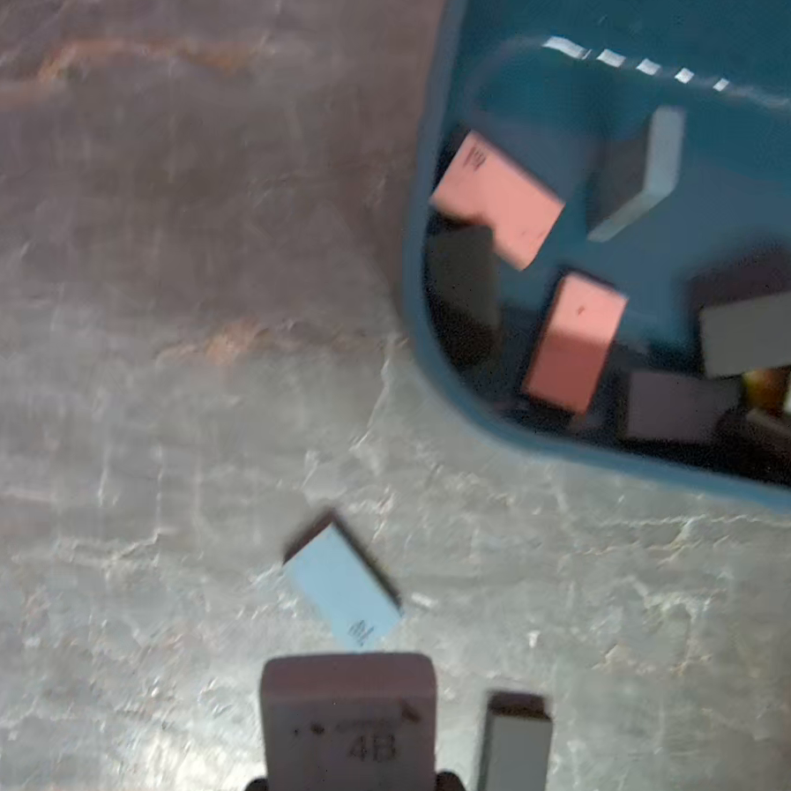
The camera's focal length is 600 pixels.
To pick up the blue-grey eraser @ x=333, y=576, how wide is it across?
=> 0.024 metres
Hey, which is nearer the camera, the white eraser @ x=345, y=708 or the blue-grey eraser @ x=333, y=576?
A. the white eraser
B. the blue-grey eraser
=> A
Determine the length of the blue-grey eraser @ x=333, y=576.
A. 0.021 metres
B. 0.044 metres
=> B
